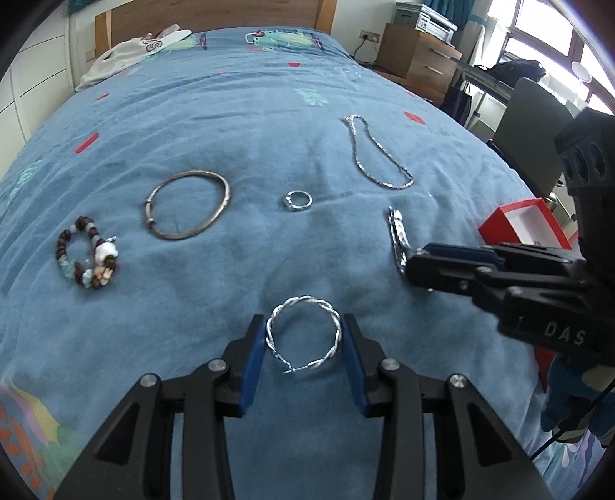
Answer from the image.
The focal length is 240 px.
Let me know the depth of the surface at x=338, y=274. (in mm) Answer in JSON.
=> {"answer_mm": 141}
dist the surface at x=338, y=274 to the surface at x=294, y=309, in mm? Answer in JSON.
=> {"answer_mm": 35}
Can you tell how far the surface at x=215, y=110 is from the camera, in mm? Answer in JSON.
=> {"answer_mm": 240}
Range to the surface at x=265, y=342, in mm? Answer in JSON.
=> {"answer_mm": 108}
For this photo, is the surface at x=294, y=309 or the surface at x=482, y=284 closer to the camera? Answer in JSON.
=> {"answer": "surface at x=482, y=284"}
Find the distance between the surface at x=188, y=206 and the camera. (in mm) Answer in JSON.
=> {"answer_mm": 154}
Taking 90 mm as the threshold, is the surface at x=128, y=289 beyond it from the camera? Answer in JSON.
=> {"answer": true}
